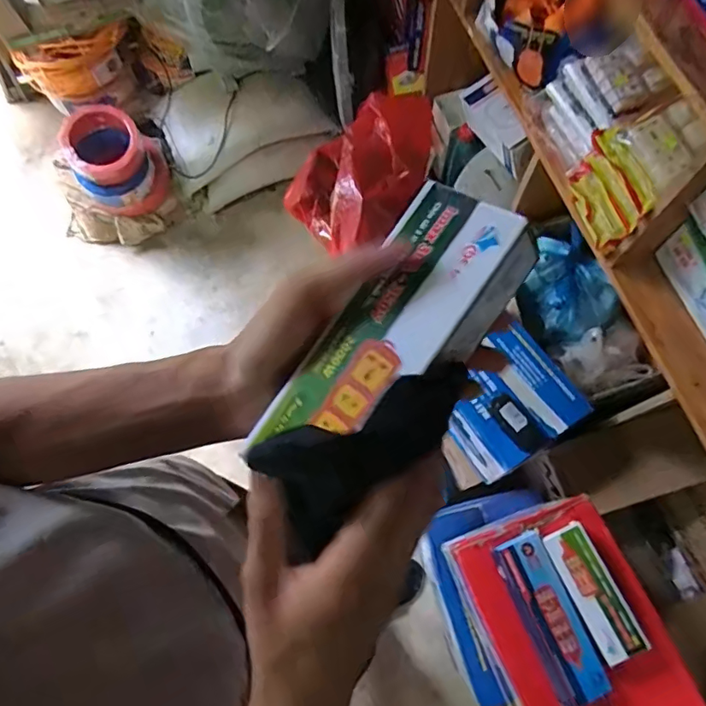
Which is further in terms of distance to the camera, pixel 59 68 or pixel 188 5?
pixel 59 68

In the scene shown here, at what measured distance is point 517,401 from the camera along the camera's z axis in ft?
3.166

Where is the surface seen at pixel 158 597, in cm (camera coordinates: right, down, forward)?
(-12.3, 15.5, 32.8)

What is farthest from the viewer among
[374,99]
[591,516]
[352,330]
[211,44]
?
[211,44]

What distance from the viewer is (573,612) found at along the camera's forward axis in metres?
0.744

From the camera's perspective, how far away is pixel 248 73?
64.42 inches

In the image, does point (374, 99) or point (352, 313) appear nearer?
point (352, 313)

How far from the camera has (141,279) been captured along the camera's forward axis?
5.763 feet

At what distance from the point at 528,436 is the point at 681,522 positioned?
0.411 metres

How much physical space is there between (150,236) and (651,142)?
1.442 meters

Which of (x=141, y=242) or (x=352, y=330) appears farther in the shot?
(x=141, y=242)

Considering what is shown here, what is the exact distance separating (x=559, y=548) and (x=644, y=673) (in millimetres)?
205

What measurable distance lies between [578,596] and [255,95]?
64.37 inches

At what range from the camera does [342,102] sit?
1575 mm

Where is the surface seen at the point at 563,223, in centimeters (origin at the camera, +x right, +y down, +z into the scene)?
(47.1, -28.9, 115.8)

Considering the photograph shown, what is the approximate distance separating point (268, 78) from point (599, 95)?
118.8cm

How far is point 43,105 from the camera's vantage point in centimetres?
199.6

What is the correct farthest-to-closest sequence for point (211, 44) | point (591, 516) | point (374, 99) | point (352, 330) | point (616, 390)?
point (211, 44) > point (374, 99) > point (616, 390) > point (591, 516) > point (352, 330)

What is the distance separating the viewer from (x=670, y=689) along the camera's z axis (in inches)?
28.51

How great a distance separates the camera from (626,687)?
743mm

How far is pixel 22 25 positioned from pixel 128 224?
2.004 feet

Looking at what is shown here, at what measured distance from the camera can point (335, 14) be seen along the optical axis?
4.554ft

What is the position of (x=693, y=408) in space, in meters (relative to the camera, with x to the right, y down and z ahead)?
(0.544, 0.088, 0.828)
